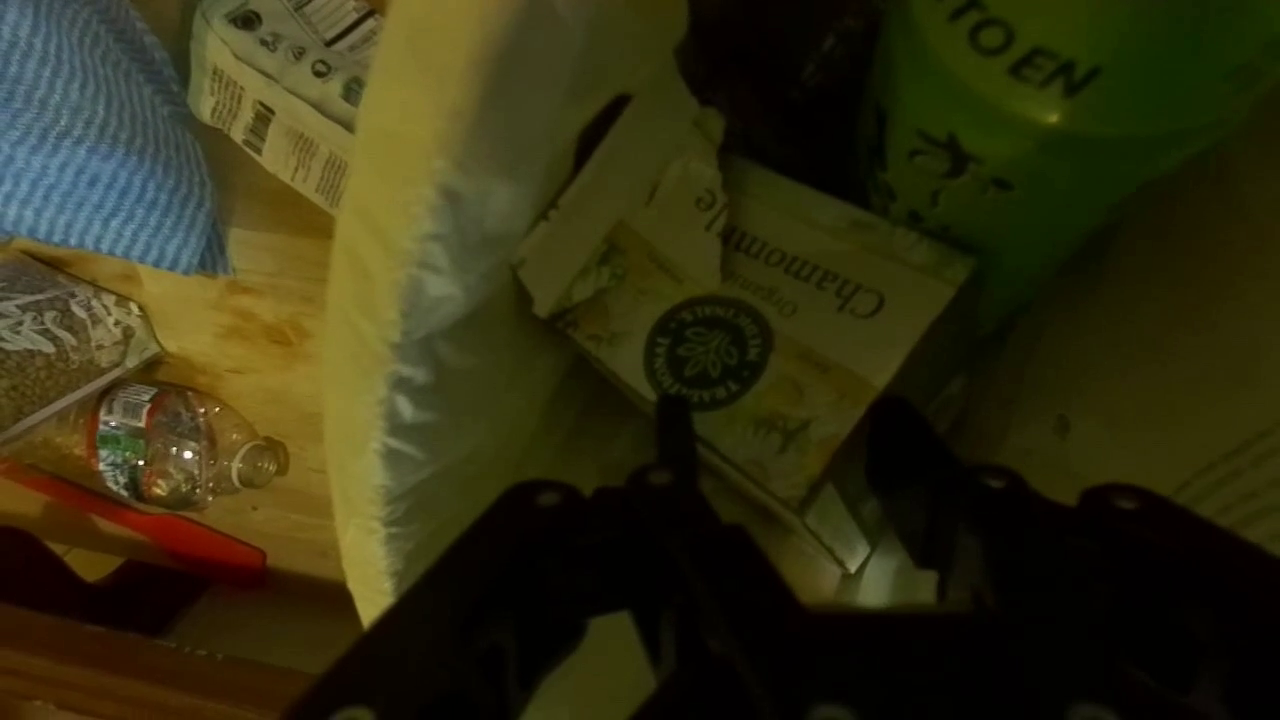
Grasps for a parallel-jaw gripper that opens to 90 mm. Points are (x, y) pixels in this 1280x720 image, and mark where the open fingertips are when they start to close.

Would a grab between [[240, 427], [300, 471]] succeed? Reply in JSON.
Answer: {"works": false, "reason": "blocked"}

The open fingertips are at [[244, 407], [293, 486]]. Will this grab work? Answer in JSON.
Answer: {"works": true}

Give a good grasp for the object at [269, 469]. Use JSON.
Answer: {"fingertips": [[250, 416], [291, 478]]}

